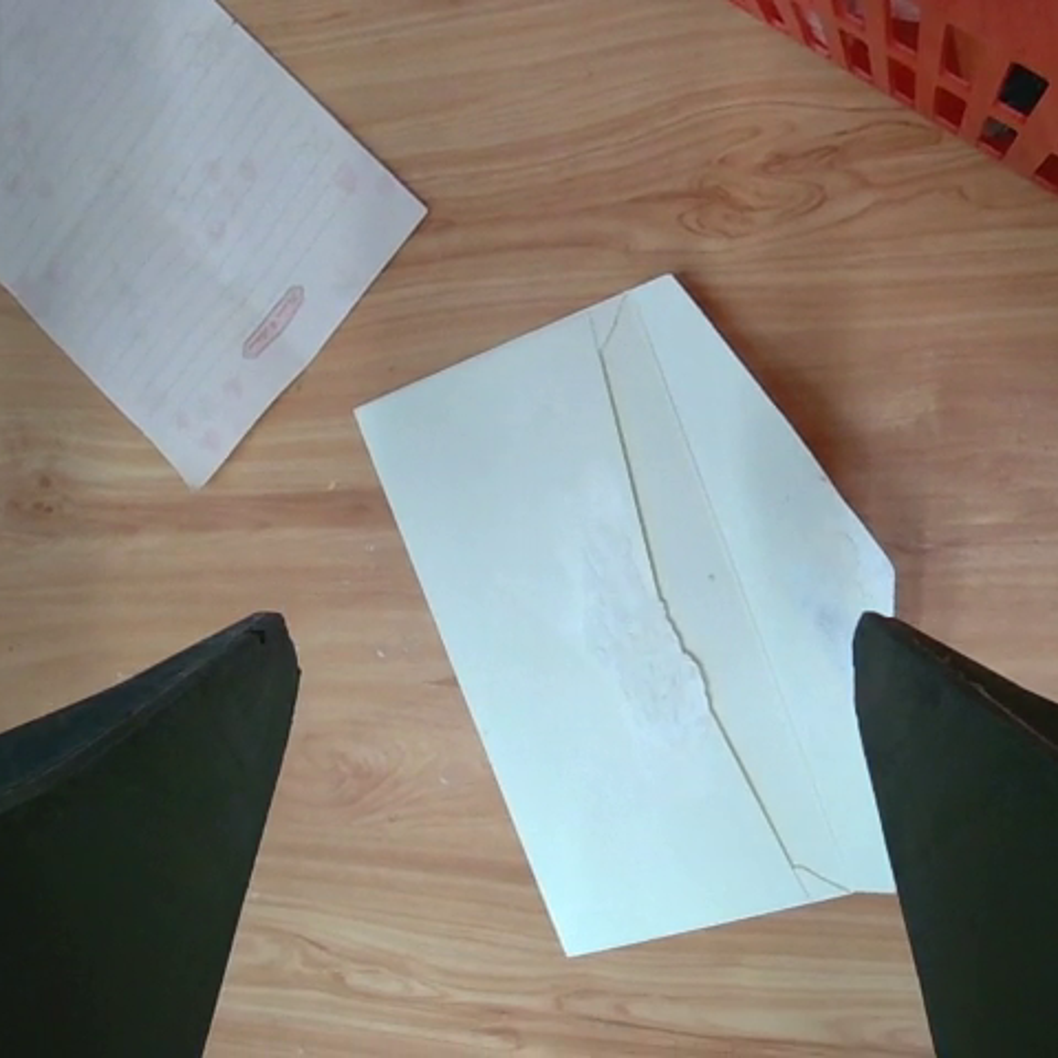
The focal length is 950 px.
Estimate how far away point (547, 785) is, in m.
0.349
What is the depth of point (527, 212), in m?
0.322
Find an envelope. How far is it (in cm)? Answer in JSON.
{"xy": [649, 563], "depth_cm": 32.8}
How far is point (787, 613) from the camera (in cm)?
32.0
